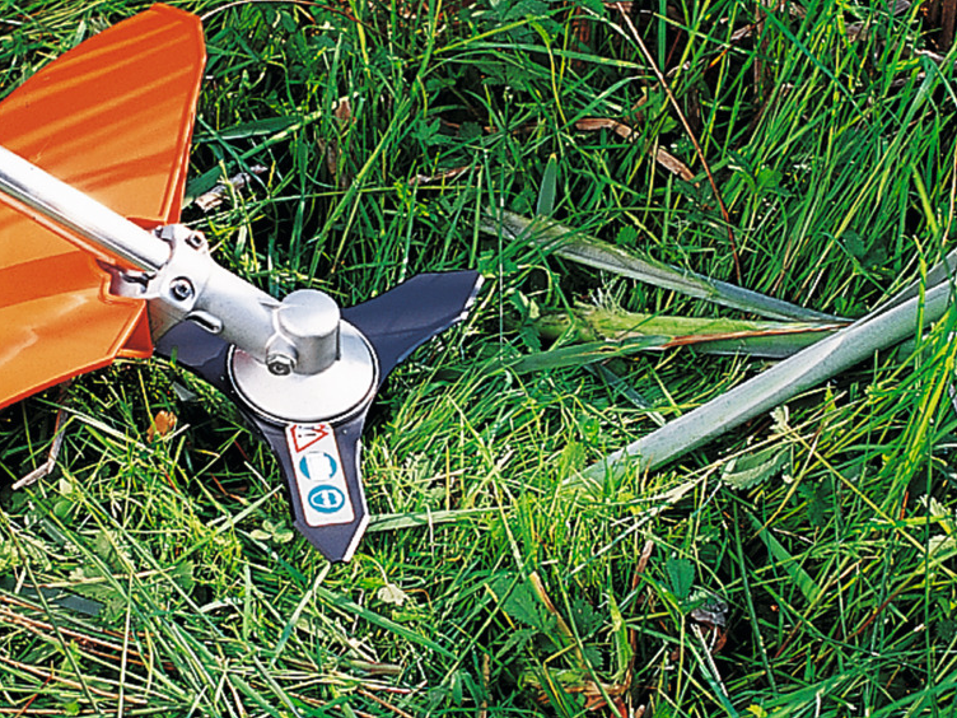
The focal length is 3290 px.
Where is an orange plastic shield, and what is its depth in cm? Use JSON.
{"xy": [15, 264], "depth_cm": 215.6}
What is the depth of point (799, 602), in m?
2.07
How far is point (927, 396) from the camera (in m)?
2.03
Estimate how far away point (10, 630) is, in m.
2.11
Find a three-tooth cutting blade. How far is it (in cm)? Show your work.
Location: (330, 436)
Edges: (278, 466), (435, 274)
Size in pixels = sqrt((435 - 278)**2 + (466 - 274)**2) = 248 px
Physical size ~ 16.3 cm
Distance from the camera = focal length * physical size / size in pixels = 3290 * 16.3 / 248 = 216.2 cm
